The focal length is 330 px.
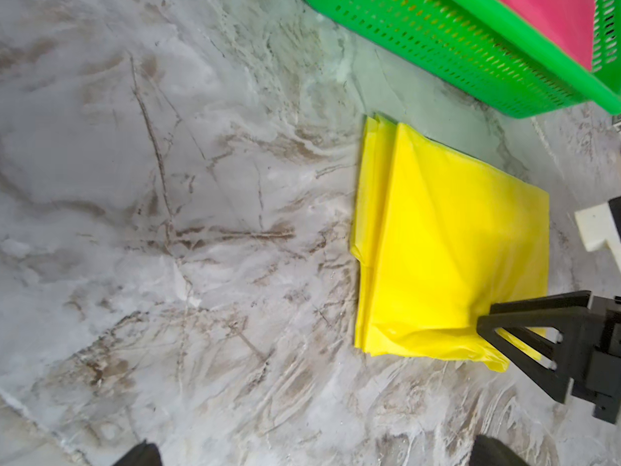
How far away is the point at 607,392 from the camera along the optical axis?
0.206 m

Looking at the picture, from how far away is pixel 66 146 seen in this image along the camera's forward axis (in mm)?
183

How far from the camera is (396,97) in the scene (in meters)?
0.300

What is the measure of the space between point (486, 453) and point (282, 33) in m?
0.266

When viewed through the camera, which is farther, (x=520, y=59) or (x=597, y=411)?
(x=520, y=59)

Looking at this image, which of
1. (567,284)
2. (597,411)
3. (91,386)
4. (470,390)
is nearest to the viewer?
(91,386)

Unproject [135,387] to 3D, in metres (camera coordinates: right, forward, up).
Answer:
(-0.094, 0.177, -0.079)

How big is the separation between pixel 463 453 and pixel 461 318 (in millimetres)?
113

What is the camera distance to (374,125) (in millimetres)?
278

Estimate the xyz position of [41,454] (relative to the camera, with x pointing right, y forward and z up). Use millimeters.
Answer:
(-129, 155, -100)

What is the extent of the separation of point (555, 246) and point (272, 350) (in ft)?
1.216

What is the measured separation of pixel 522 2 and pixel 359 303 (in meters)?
0.228

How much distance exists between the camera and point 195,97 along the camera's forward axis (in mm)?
220

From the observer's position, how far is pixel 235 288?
8.33 inches

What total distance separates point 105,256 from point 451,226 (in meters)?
0.254

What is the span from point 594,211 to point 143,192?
0.293m

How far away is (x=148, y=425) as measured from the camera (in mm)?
177

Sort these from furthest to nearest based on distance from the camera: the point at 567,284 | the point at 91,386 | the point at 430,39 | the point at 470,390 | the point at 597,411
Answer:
the point at 567,284 → the point at 470,390 → the point at 430,39 → the point at 597,411 → the point at 91,386

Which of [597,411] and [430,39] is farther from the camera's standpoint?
[430,39]

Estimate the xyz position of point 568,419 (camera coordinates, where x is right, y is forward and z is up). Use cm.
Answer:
(29.7, 36.3, -20.1)

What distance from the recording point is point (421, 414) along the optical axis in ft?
0.870

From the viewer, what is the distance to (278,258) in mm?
228
